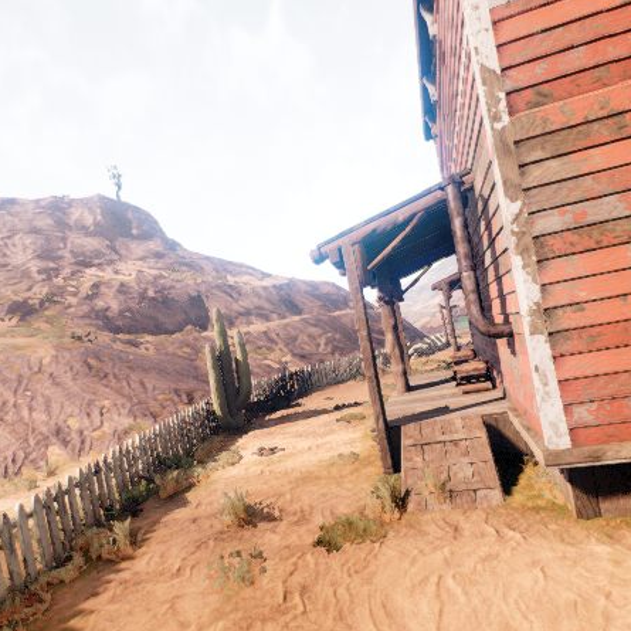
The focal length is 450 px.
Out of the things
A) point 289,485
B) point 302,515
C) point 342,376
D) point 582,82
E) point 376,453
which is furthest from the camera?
point 342,376

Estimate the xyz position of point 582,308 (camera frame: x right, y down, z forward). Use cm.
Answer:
(231, -5, 395)

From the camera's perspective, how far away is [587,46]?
3979mm

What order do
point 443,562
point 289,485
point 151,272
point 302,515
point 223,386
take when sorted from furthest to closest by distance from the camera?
point 151,272, point 223,386, point 289,485, point 302,515, point 443,562

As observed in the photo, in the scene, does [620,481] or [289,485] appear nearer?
[620,481]

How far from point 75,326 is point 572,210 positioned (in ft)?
74.5

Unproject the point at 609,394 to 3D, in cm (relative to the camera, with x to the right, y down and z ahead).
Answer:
(252, 69, 388)

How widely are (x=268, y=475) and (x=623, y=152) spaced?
6.25m

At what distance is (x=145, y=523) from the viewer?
6.09 metres

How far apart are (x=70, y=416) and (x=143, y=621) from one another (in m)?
10.1

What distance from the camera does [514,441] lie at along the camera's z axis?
5907 millimetres

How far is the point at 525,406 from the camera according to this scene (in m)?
5.03

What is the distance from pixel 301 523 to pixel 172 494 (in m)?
3.06

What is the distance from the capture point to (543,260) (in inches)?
159

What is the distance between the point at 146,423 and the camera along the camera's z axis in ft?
41.7

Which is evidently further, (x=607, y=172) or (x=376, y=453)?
(x=376, y=453)

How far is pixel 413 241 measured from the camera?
8188 mm

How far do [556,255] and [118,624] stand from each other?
4934mm

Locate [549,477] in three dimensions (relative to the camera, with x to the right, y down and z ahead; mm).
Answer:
(2573, 1793, 4911)

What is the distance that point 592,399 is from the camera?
12.8 ft

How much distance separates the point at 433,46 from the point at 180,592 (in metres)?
8.74

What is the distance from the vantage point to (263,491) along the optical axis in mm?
6607
